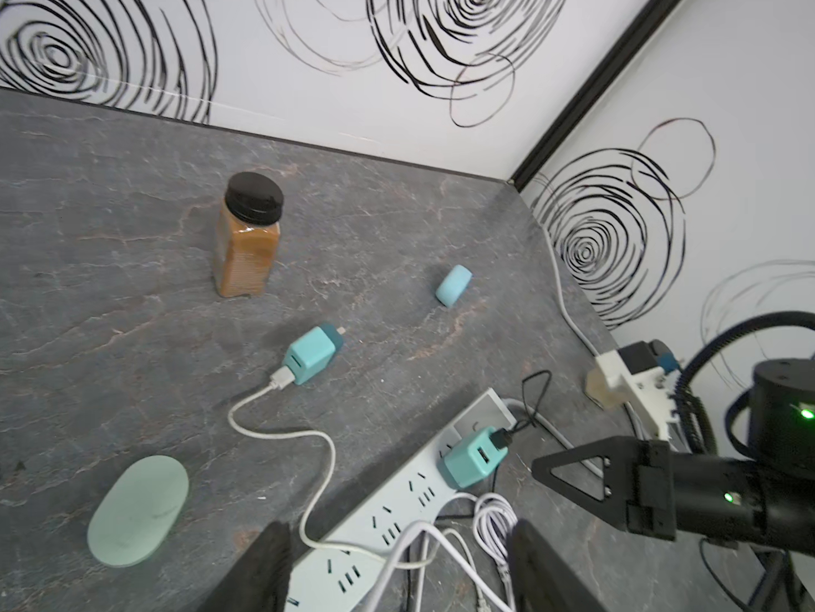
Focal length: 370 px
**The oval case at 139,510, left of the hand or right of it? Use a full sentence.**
In this image, the oval case at 139,510 sits on the gripper's left.

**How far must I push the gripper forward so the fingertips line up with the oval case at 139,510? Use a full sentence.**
Looking down the gripper's axis, the fingertips are behind the oval case at 139,510 by 89 mm.

